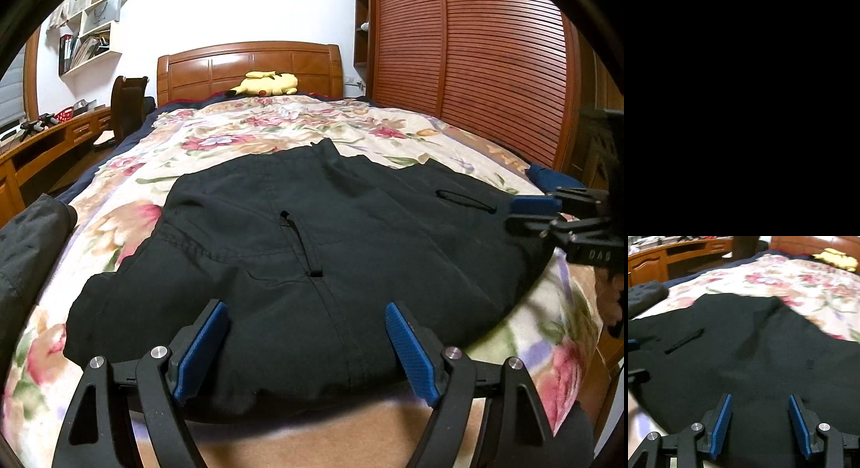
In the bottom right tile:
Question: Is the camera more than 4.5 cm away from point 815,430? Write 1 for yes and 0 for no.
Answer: 1

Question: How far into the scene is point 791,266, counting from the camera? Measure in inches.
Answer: Depth: 44.8 in.

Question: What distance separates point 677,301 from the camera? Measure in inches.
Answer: 20.0 in.

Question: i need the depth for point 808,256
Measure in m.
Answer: Maybe 1.269 m.

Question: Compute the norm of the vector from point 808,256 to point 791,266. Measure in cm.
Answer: Close to 34.9 cm.

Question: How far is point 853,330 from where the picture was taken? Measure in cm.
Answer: It's roughly 37.7 cm from the lens.

